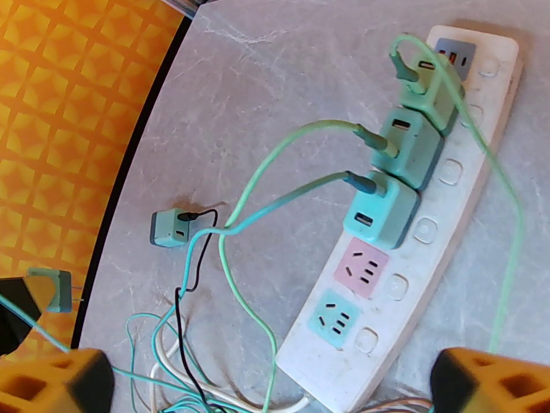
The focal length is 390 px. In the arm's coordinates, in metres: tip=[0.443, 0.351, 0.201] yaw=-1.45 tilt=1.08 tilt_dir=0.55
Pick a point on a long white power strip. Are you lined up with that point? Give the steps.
Long white power strip: pixel (472, 180)
Spot straight below the gripper: (440, 339)
Offset right in the image: about 0.043 m
Offset up in the image: about 0.097 m
Image right, in the arm's axes = (cos(yaw), sin(yaw)) = (cos(-1.45), sin(-1.45)) = (0.121, -0.993)
Image up, in the arm's axes = (-sin(yaw), cos(yaw)) = (0.993, 0.121)
Move = offset right * image right + offset up * image up = 0.043 * (0.121, -0.993) + 0.097 * (0.993, 0.121) = (0.102, -0.031) m
New position = tip + move = (0.443, 0.351) + (0.102, -0.031) = (0.545, 0.320) m
Distance to move = sqrt(0.102^2 + (-0.031)^2) = 0.107 m
Lined up (within 0.02 m)? 0.107 >= 0.02, so no
